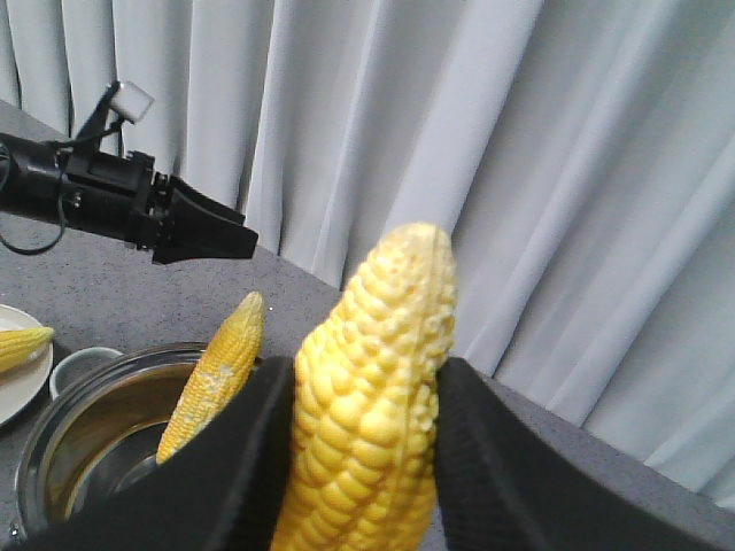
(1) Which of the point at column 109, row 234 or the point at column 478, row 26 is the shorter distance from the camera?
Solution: the point at column 109, row 234
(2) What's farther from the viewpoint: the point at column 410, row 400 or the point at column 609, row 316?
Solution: the point at column 609, row 316
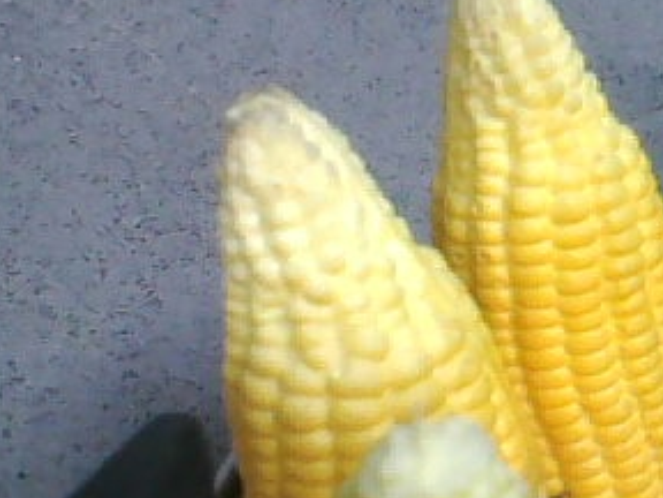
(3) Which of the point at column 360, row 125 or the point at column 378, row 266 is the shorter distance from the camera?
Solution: the point at column 378, row 266
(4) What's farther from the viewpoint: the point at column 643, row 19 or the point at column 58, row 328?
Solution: the point at column 643, row 19
